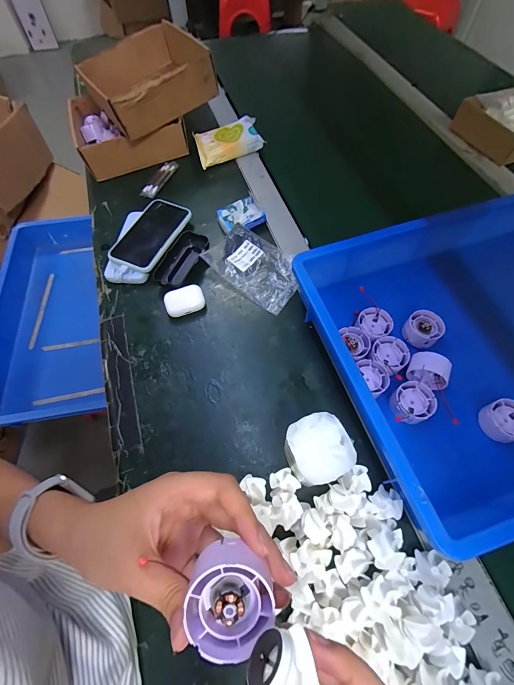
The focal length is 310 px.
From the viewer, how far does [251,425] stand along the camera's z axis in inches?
15.71

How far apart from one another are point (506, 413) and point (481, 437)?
0.133 ft

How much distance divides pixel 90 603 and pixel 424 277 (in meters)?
0.639

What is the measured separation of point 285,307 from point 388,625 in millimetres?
373

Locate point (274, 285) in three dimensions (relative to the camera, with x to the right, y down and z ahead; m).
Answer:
(0.027, -0.091, 0.499)

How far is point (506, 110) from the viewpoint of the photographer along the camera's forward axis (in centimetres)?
62.9

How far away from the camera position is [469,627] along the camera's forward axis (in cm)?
28.4

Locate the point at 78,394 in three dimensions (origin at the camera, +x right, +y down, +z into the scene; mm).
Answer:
(-400, 116, 701)

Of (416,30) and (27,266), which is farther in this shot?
(416,30)

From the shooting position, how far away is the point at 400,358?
0.410 m

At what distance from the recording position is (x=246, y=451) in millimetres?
385

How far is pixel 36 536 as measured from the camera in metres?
0.227

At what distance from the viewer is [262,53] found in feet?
3.281

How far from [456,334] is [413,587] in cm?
33.4

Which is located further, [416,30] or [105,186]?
[416,30]

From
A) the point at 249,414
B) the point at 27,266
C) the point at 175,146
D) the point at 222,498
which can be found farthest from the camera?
the point at 27,266

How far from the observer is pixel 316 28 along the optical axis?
3.477ft

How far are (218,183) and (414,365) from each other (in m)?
0.491

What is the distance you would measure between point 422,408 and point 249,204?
1.435 ft

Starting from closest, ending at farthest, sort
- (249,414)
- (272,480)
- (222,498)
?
(222,498), (272,480), (249,414)

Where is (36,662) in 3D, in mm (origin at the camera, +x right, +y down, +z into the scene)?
(-189, 274, 268)

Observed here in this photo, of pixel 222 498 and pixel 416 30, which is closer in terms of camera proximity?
pixel 222 498

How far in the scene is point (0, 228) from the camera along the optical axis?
1.016m
